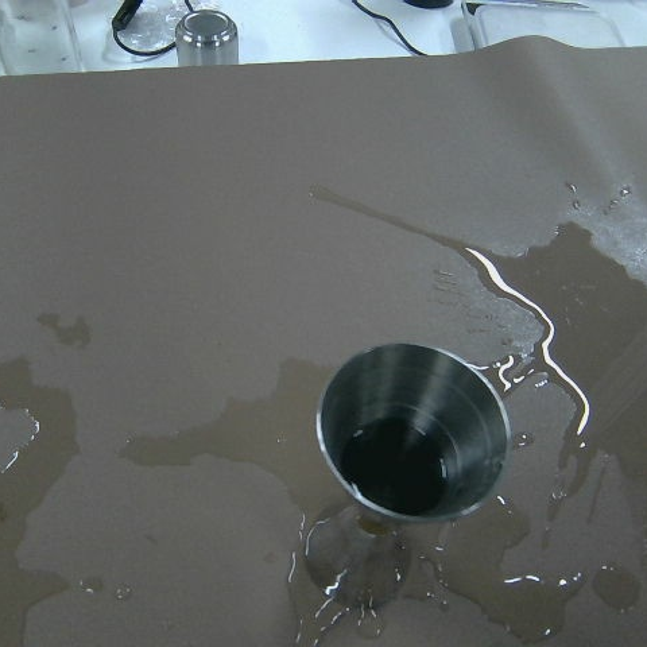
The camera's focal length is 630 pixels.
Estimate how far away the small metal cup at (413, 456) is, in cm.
18.0
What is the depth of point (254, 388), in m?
0.288
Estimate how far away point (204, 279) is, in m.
0.324
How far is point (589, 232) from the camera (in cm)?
35.8
